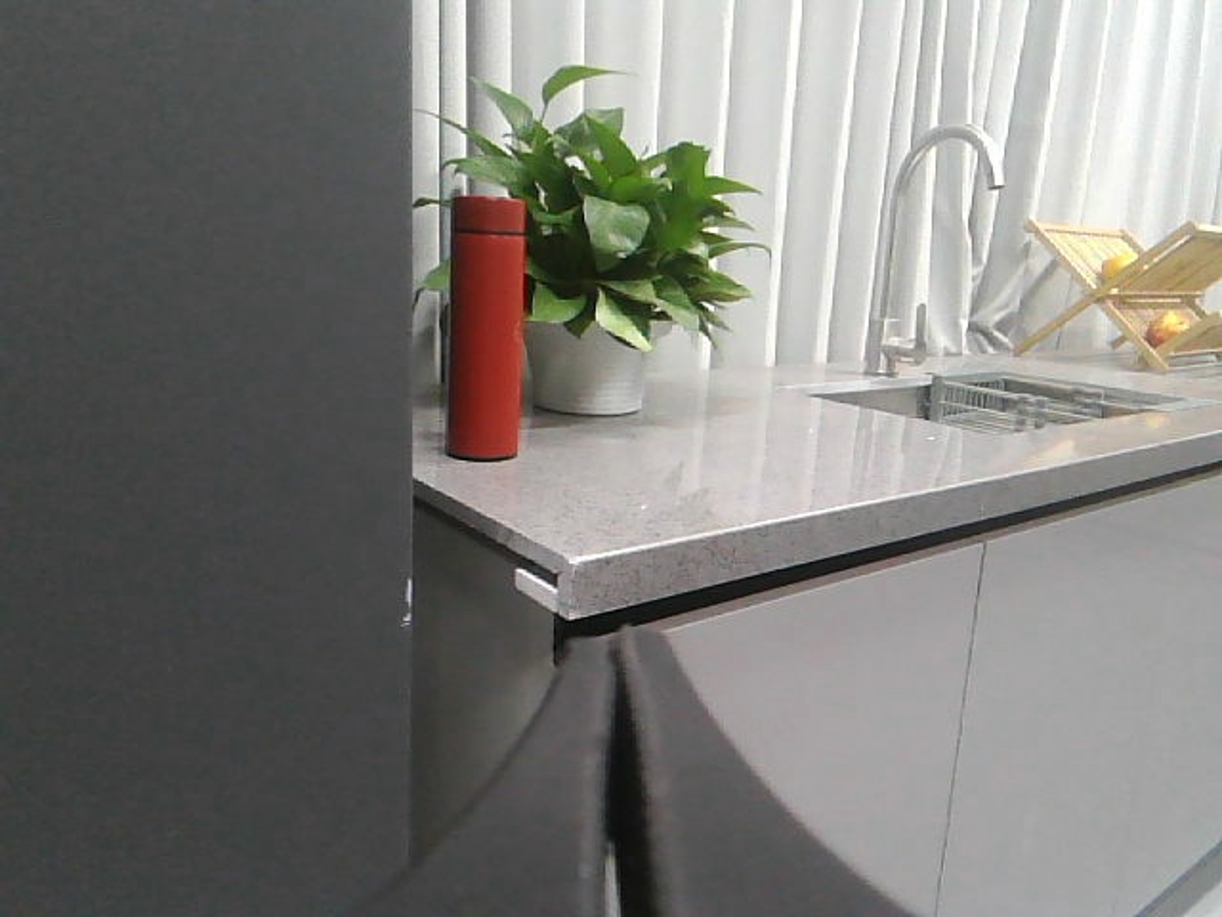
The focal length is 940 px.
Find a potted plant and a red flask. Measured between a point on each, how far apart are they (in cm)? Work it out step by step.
Potted plant: at (602, 251), depth ≈ 108.1 cm
Red flask: at (487, 331), depth ≈ 91.0 cm
Offset in the image plane ≈ 15.7 cm
Depth offset = 108.1 - 91.0 = 17.1 cm
Total distance = √(offset in the image plane² + depth offset²) = √(15.7² + 17.1²) = 23.2 cm
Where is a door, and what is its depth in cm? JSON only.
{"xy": [193, 461], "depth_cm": 43.3}
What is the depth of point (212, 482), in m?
0.440
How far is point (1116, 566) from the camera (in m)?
1.199
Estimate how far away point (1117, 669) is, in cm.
126.2
